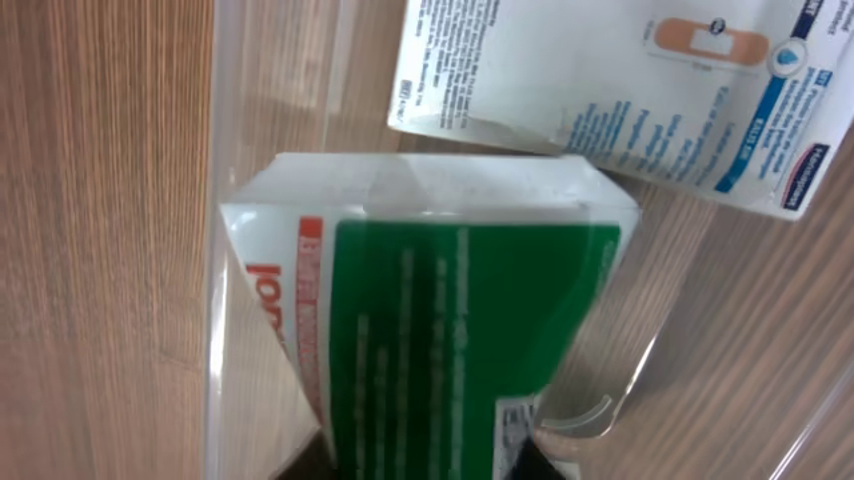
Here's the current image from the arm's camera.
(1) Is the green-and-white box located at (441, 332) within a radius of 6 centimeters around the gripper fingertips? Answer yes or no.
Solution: yes
